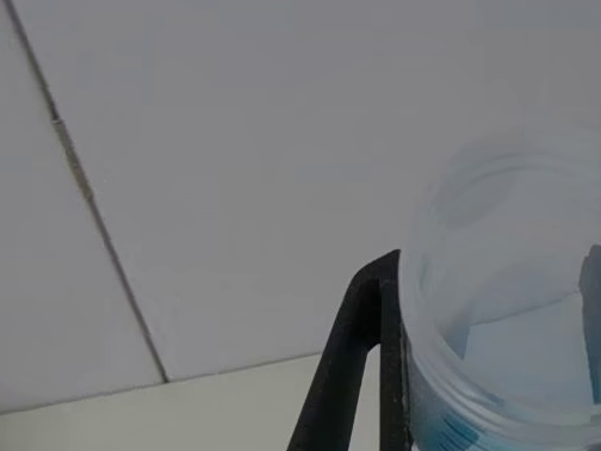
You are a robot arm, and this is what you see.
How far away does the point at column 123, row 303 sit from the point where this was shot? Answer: 46.9 cm
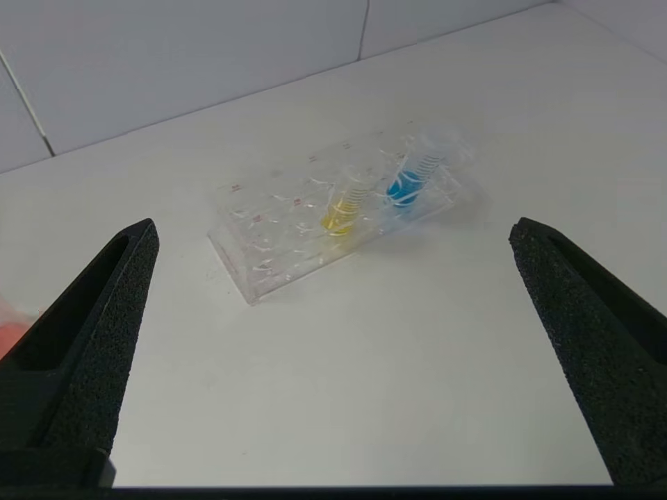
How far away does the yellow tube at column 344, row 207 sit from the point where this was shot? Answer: 39.5 cm
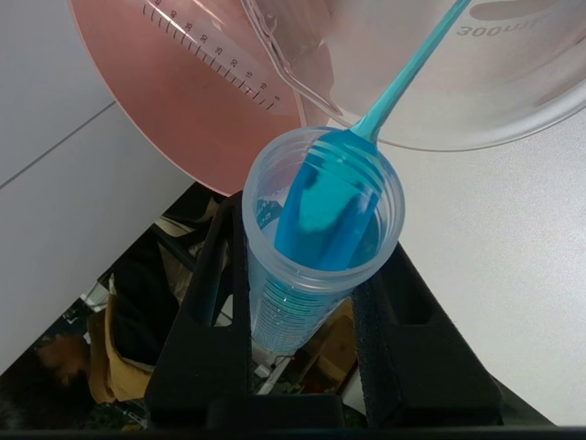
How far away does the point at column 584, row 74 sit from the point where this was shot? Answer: 7.2 cm
